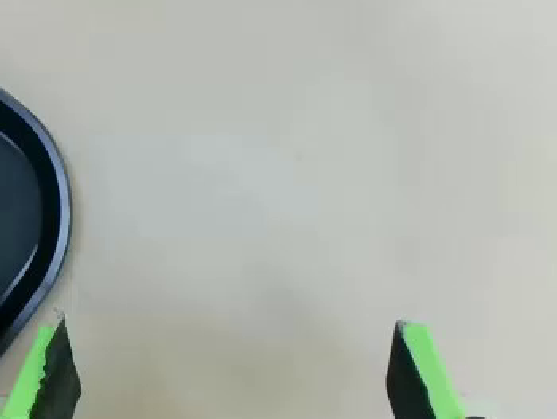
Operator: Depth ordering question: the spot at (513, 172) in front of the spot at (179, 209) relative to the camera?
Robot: no
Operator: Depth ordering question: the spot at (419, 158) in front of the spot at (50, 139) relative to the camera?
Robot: no
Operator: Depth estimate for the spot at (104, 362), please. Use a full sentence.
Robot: In this image, the depth of the spot at (104, 362) is roughly 23.6 centimeters.
